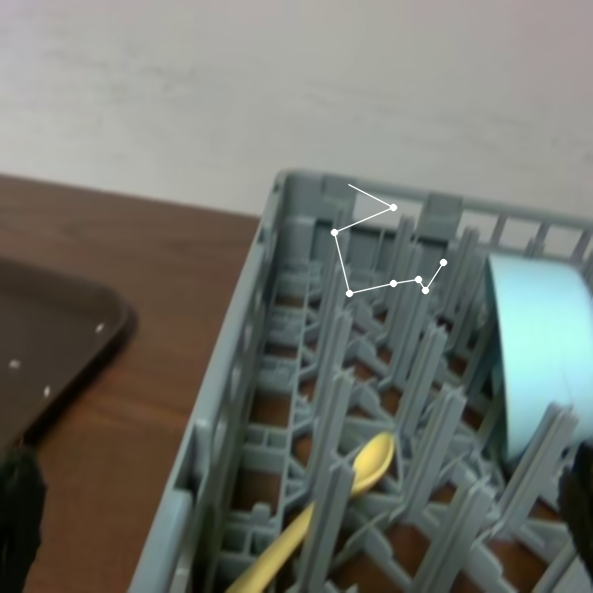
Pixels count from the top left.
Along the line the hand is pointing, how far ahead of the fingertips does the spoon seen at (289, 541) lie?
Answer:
9.8 cm
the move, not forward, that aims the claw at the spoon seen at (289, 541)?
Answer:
left 0.3 cm; down 12.7 cm
